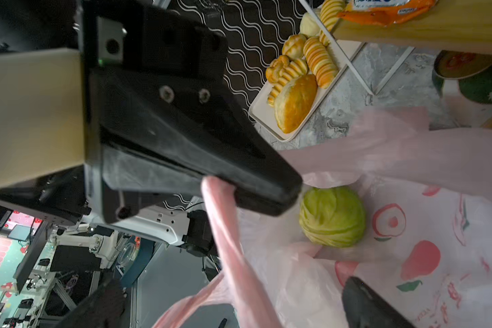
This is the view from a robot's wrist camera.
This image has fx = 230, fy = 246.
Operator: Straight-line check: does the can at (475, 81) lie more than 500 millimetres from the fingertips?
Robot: No
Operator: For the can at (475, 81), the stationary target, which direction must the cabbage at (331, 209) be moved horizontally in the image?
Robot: Right
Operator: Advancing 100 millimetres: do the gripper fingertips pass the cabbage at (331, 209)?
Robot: No
